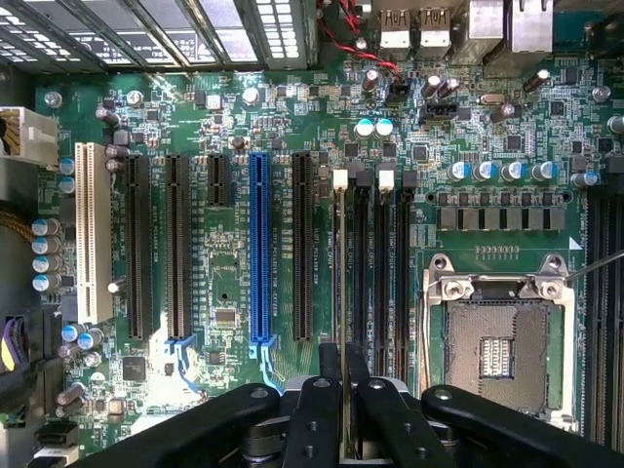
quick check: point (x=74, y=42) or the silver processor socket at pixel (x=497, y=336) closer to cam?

Point (x=74, y=42).

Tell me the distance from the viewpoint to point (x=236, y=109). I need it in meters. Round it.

About 0.19 m from the camera.

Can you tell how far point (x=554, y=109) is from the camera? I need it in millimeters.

Point (x=554, y=109) sits about 185 mm away.

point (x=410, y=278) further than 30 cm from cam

no

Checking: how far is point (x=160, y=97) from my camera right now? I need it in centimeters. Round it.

That's 19 cm.

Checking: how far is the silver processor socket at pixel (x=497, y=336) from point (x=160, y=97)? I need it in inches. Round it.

Somewhere around 8 in.

